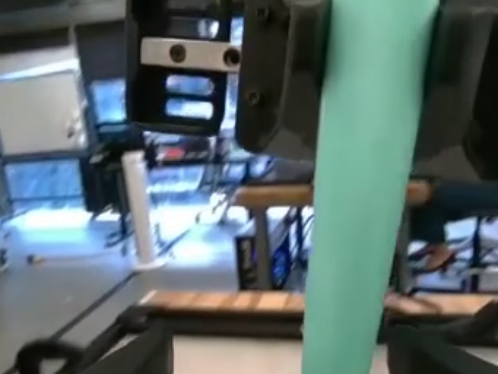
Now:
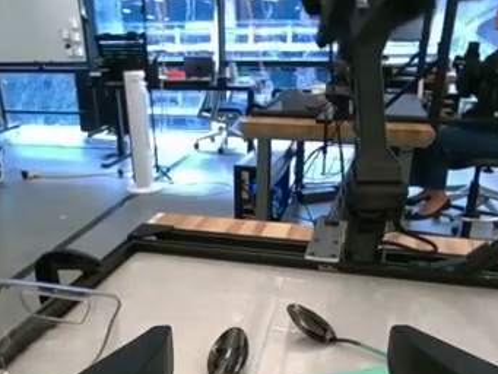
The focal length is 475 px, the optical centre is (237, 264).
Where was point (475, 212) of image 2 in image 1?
[481, 263]
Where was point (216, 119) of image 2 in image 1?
[216, 192]
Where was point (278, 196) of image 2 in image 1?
[281, 262]
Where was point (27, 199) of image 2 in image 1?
[32, 283]
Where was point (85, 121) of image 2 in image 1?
[90, 203]
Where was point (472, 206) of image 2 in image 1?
[477, 258]
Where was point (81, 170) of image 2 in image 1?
[85, 251]
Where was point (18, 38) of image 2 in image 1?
[24, 132]
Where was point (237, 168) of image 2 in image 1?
[237, 239]
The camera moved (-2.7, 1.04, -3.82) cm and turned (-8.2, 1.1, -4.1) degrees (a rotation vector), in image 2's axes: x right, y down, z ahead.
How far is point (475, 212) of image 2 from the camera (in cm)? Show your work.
In image 1: (481, 263)
Lens distortion: small
With the camera's turn undone = (481, 263) rotated by (8.2, -1.1, 4.1) degrees = (473, 212)
Parallax in x = 473 - 475 = -2 px, too small to triangulate
Depth ~ 256.7 cm
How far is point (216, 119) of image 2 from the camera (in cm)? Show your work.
In image 1: (216, 192)
Lens distortion: small
With the camera's turn undone = (216, 192) rotated by (8.2, -1.1, 4.1) degrees = (214, 119)
Parallax in x = 214 - 216 = -2 px, too small to triangulate
Depth ~ 456.7 cm
